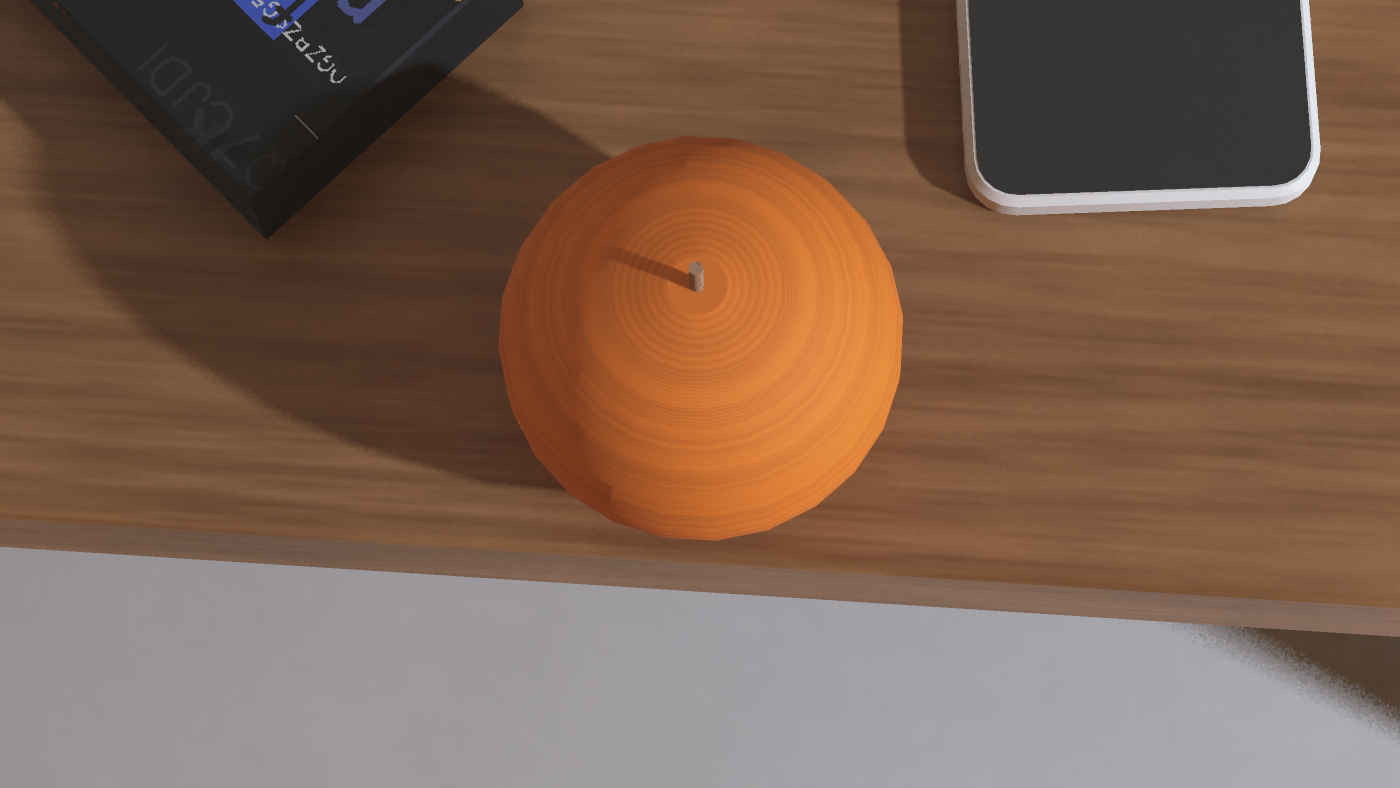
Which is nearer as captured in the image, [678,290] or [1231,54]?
[678,290]

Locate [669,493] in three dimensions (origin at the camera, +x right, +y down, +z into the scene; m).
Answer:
(-0.005, 0.018, 0.667)

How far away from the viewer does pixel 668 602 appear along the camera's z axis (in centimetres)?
142.9

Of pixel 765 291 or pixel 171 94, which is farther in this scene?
pixel 171 94

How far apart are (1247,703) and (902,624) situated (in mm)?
132

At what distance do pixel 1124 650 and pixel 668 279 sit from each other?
2.590ft

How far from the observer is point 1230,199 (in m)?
0.724

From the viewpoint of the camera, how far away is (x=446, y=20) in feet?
2.352

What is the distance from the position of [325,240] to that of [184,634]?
71.9 cm

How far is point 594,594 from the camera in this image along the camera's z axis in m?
1.431

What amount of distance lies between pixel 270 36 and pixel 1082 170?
157 mm

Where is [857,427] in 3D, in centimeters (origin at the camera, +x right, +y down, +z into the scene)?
(2.8, 0.6, 67.2)

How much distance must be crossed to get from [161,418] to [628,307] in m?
0.114

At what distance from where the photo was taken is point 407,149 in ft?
2.418

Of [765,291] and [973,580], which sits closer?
[765,291]

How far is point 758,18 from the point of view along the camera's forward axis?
0.743 meters

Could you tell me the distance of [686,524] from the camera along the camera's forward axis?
2.216 ft

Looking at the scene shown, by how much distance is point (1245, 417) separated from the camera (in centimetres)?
71.9

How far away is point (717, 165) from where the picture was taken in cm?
67.1

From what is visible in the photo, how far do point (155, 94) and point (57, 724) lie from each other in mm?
745

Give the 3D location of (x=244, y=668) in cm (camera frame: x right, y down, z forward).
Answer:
(-17.2, 10.4, 142.6)
